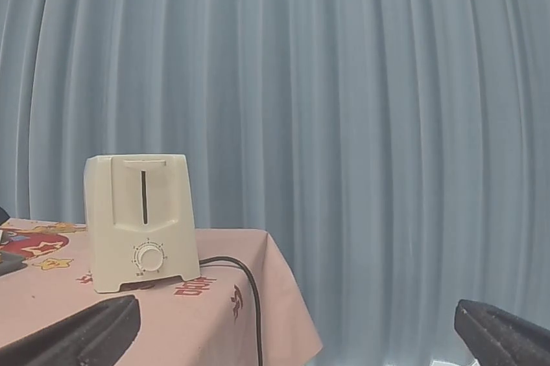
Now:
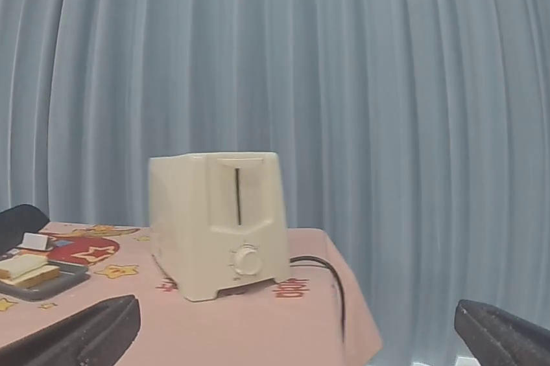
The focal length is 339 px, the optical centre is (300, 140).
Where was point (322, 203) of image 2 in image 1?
[292, 204]
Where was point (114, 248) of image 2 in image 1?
[62, 243]
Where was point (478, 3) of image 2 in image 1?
[453, 2]
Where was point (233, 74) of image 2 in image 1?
[204, 76]
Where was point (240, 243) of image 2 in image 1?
[143, 241]
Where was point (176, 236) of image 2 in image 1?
[90, 231]
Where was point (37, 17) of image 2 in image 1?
[21, 21]
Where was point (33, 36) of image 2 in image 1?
[17, 39]
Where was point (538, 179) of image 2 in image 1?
[515, 182]
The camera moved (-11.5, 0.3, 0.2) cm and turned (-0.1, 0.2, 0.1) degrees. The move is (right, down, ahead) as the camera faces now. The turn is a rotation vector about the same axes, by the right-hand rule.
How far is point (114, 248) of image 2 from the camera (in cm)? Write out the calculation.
In image 1: (62, 243)
Lens distortion: too large to triangulate
Estimated depth ≈ 53.1 cm
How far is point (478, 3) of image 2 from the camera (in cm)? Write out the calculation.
In image 1: (453, 2)
Lens distortion: too large to triangulate
Estimated depth ≈ 121.4 cm
